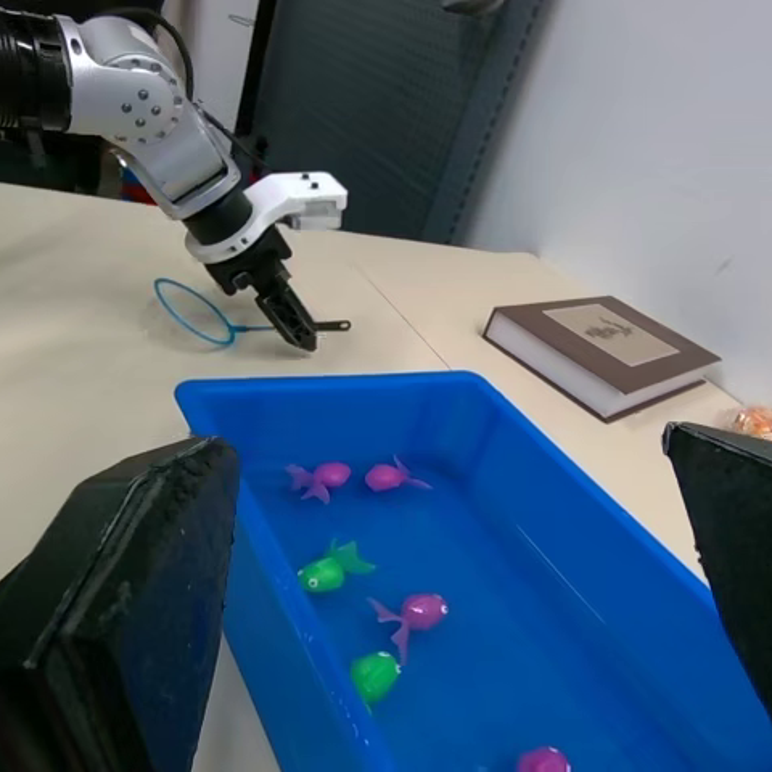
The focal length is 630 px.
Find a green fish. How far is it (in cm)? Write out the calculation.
Position in the image: (377, 671)
Endpoints: (367, 656), (386, 694)
Size in the image = √((386 − 367)² + (694 − 656)²) = 42 px
True size ≈ 1.6 cm
Depth = focal length × true size ÷ size in the image = 630 × 1.6 ÷ 42 = 24.0 cm
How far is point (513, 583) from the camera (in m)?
0.329
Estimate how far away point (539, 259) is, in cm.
92.5
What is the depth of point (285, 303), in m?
0.464
